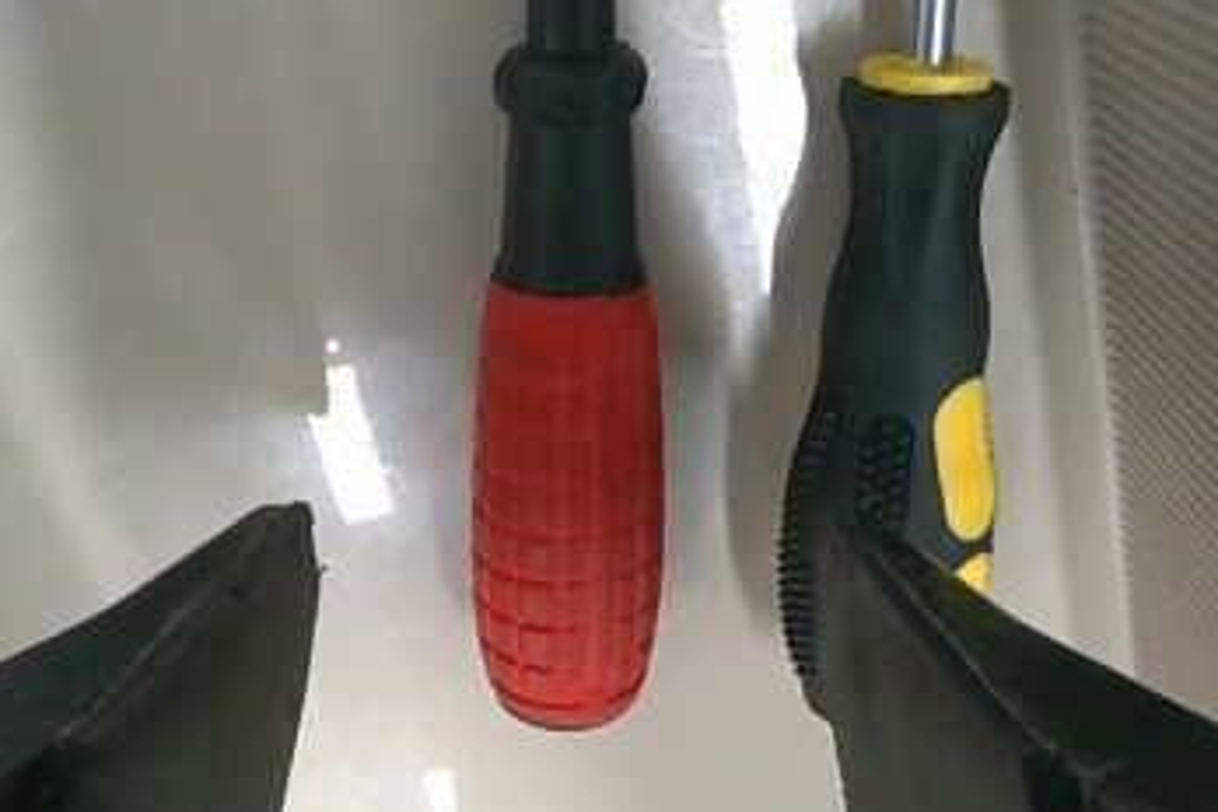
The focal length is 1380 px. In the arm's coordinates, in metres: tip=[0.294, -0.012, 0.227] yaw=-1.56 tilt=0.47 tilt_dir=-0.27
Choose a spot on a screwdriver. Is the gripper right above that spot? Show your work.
Screwdriver: at (568, 505)
Going straight down, the gripper lands at: (556, 510)
Error right in the image ~ 0.001 m
Error up in the image ~ 0.001 m
Image right, in the arm's axes = (cos(yaw), sin(yaw)) = (cos(-1.56), sin(-1.56)) = (0.011, -1.000)
Image up, in the arm's axes = (-sin(yaw), cos(yaw)) = (1.000, 0.011)
Move = error right * image right + error up * image up = 0.001 * (0.011, -1.000) + 0.001 * (1.000, 0.011) = (0.001, -0.001) m
New position = tip + move = (0.294, -0.012) + (0.001, -0.001) = (0.295, -0.013) m
Length of the move = sqrt(0.001**2 + (-0.001)**2) = 0.001 m
Lined up (within 0.02 m)? 0.001 < 0.02, so yes
